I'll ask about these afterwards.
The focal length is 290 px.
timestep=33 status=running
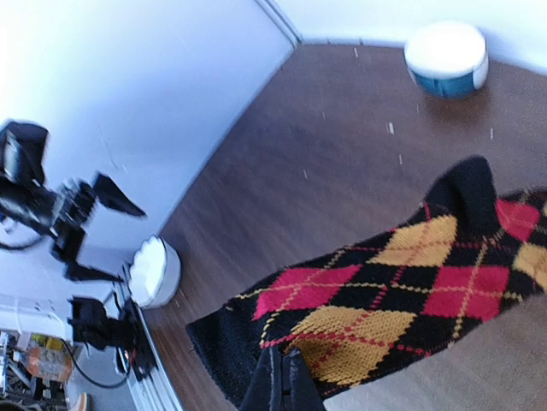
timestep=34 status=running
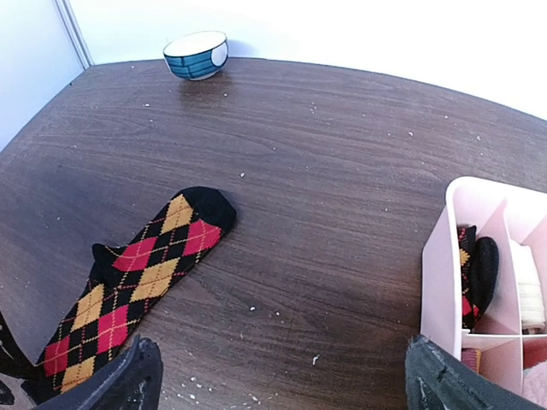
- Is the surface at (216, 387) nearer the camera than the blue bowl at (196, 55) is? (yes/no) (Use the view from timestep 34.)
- yes
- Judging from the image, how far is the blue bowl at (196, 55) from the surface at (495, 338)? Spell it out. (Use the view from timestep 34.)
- fifty centimetres
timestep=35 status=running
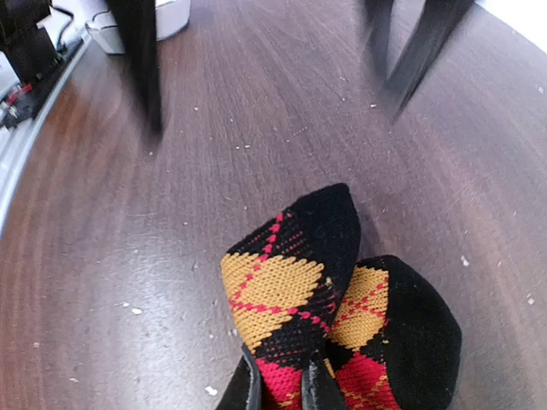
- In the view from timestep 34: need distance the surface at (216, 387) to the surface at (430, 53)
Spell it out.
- fifty-five centimetres
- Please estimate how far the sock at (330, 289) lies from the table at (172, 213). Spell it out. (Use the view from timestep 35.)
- ten centimetres
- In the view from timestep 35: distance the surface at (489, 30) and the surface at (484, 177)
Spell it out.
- thirty-four centimetres
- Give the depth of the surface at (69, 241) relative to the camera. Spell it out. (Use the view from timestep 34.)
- twenty-eight centimetres
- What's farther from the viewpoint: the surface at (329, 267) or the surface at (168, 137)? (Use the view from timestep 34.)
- the surface at (168, 137)
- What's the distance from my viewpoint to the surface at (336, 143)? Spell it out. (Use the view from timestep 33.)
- forty-two centimetres
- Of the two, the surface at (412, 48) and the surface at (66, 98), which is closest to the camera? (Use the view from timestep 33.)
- the surface at (412, 48)
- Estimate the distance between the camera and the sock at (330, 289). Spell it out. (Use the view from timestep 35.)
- eight centimetres
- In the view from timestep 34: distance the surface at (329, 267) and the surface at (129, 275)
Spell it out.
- nineteen centimetres
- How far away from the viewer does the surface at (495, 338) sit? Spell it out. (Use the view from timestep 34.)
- fourteen centimetres
